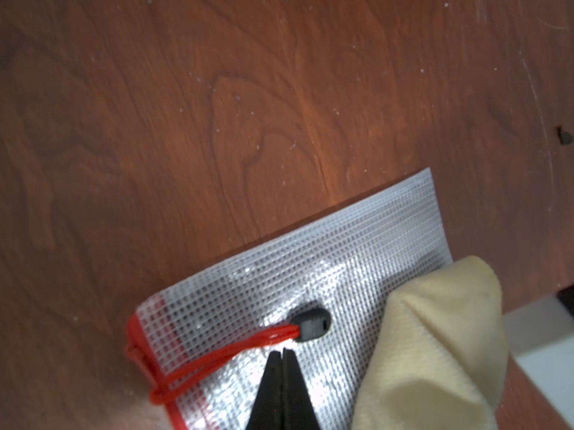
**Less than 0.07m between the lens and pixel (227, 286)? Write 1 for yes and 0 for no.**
0

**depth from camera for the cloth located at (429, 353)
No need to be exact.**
0.12m.

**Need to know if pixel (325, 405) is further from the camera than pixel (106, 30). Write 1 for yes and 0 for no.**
1

